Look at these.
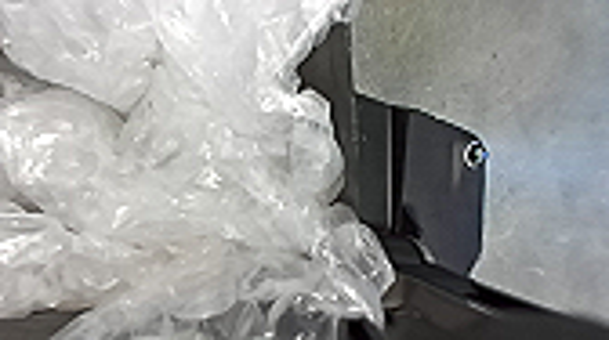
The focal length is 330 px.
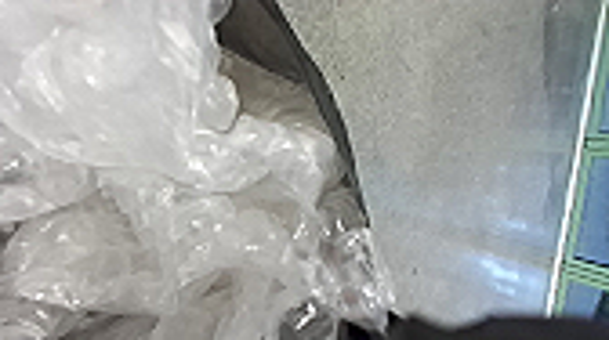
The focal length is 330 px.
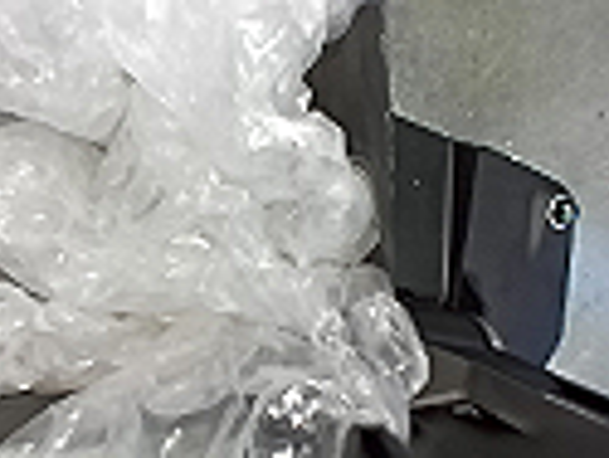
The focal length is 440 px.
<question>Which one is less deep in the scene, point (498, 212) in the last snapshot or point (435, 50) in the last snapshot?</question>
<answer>Point (498, 212) in the last snapshot is in front.</answer>
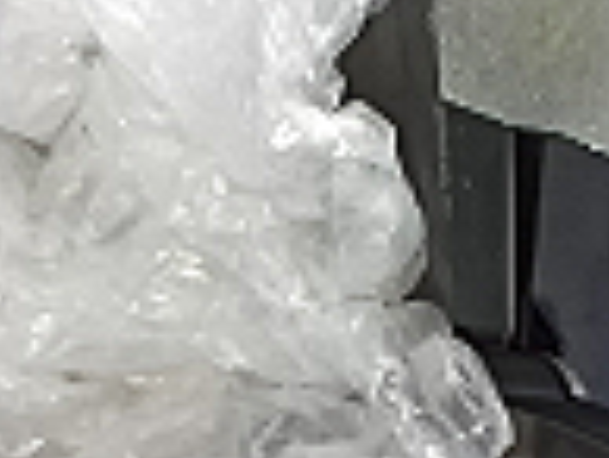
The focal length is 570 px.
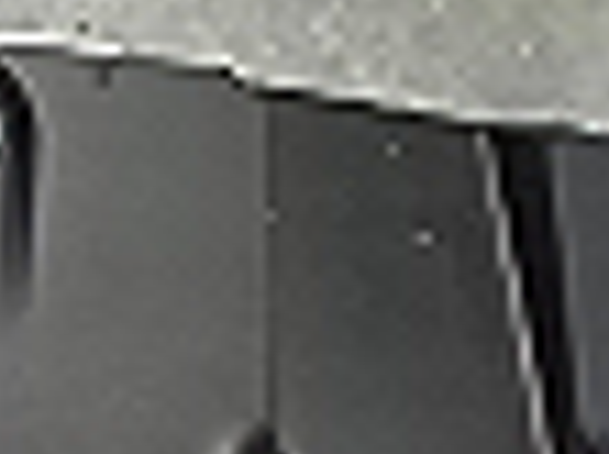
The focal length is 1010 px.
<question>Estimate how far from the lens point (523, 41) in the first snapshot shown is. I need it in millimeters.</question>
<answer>Around 1193 millimetres.</answer>
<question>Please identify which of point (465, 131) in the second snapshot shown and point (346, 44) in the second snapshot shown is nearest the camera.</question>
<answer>The closer one is point (346, 44) in the second snapshot shown.</answer>
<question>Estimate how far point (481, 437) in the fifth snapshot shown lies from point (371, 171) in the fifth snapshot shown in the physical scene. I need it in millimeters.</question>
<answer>That's roughly 167 millimetres.</answer>
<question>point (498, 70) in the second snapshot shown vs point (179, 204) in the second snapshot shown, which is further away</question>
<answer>My answer is point (498, 70) in the second snapshot shown.</answer>
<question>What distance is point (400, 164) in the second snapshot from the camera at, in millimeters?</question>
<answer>Approximately 840 millimetres.</answer>
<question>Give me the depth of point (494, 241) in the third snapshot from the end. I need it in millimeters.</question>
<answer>Roughly 642 millimetres from the viewpoint.</answer>
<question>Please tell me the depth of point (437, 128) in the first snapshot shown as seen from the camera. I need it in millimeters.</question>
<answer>Looks like 638 millimetres.</answer>
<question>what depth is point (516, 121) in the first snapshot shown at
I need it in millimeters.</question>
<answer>Looks like 1189 millimetres.</answer>
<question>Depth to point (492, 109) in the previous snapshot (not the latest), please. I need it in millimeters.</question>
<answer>Approximately 921 millimetres.</answer>
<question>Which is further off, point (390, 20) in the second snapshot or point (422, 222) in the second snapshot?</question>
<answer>point (422, 222) in the second snapshot</answer>
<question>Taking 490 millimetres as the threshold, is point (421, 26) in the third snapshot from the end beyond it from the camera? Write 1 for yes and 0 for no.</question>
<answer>1</answer>
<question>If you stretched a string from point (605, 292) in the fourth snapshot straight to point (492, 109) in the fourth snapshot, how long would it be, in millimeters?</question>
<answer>Somewhere around 408 millimetres.</answer>
